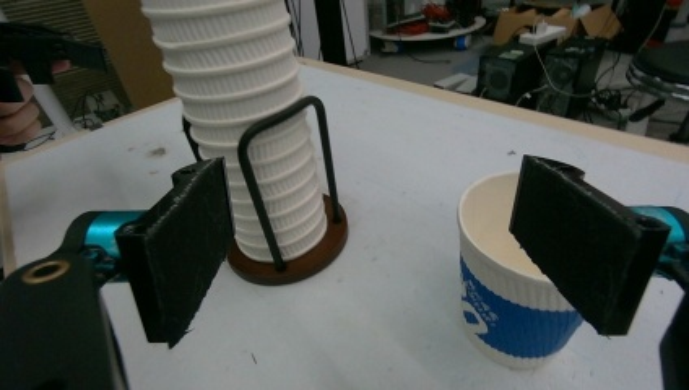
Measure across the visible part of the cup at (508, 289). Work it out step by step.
Real size ≈ 10.5 cm
Endpoints: (465, 192), (541, 364)
Size in the image = √((541 − 465)² + (364 − 192)²) = 188 px
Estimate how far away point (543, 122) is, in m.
0.418
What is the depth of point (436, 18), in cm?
273.2
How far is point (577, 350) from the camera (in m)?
0.203
